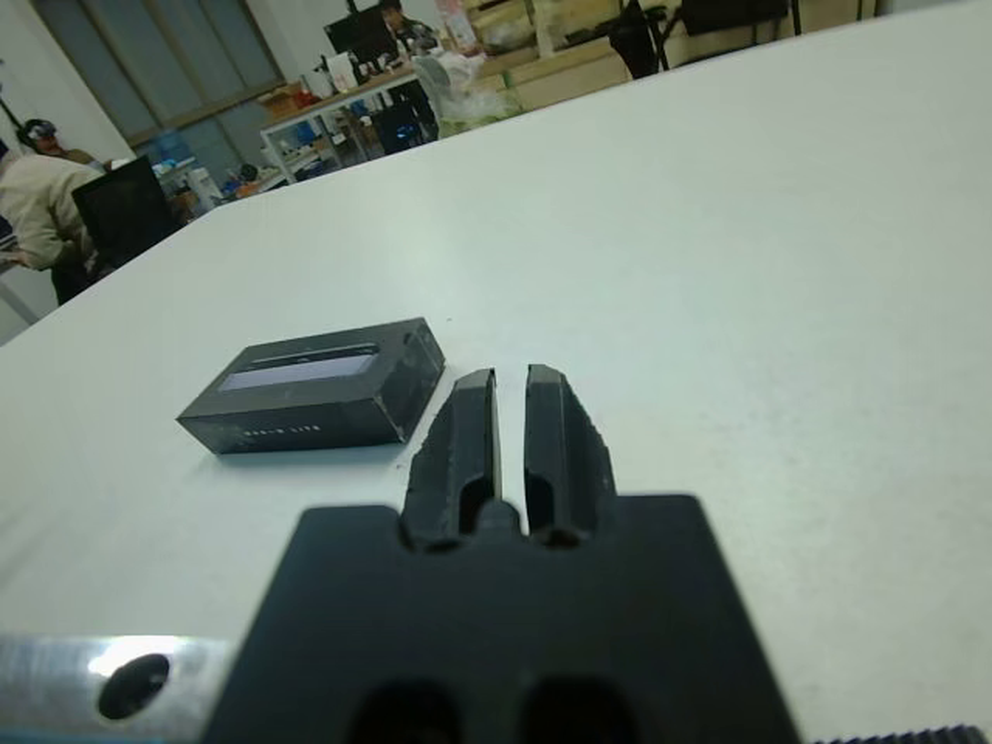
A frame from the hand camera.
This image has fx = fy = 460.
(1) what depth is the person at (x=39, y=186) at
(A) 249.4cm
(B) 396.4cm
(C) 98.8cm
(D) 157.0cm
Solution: D
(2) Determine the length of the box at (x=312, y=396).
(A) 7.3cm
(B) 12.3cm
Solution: B
